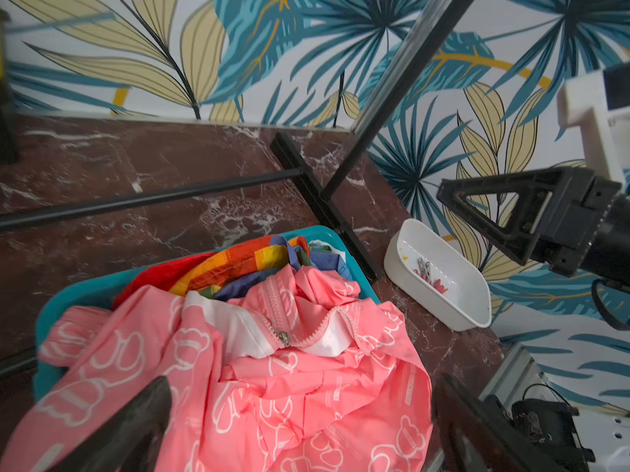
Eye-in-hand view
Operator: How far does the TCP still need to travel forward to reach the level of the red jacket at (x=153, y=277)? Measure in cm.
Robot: 15.2 cm from the fingertips.
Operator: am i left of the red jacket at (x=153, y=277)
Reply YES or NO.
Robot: NO
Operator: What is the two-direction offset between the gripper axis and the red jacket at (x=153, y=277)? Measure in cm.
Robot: You'd move 14.6 cm to the left and 6.4 cm down.
